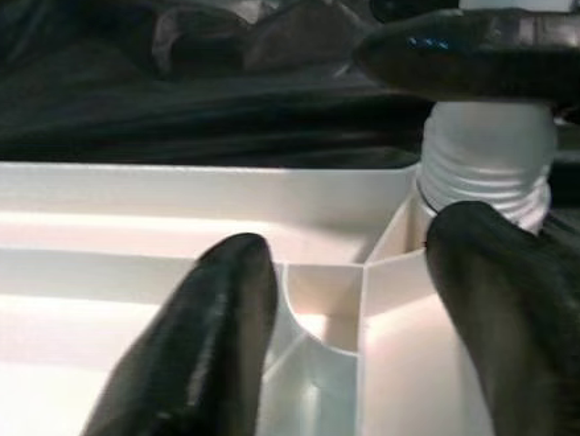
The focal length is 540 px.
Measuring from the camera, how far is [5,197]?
0.964 feet

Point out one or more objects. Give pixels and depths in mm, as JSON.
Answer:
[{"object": "collar", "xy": [486, 165], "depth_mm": 188}]

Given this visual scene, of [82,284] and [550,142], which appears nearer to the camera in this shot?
[550,142]

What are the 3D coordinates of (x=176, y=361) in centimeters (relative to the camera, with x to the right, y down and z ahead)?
(-1.3, 1.7, 6.4)

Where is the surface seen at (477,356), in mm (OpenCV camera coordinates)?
(30, 22, 85)

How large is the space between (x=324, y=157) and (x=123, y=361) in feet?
0.88

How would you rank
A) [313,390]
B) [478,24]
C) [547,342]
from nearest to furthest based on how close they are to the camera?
[547,342] → [478,24] → [313,390]

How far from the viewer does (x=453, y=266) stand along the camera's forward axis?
0.09m

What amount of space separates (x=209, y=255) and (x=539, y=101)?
120mm

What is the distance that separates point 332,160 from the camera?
0.32 m

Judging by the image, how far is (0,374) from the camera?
241 mm

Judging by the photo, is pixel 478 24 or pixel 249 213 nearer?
pixel 478 24

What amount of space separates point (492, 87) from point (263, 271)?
0.332 feet

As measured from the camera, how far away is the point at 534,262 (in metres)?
0.07

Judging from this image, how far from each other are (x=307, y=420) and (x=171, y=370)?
0.16 meters

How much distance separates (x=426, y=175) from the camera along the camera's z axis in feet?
0.70

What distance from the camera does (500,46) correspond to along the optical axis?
145mm

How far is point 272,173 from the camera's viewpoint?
257 millimetres
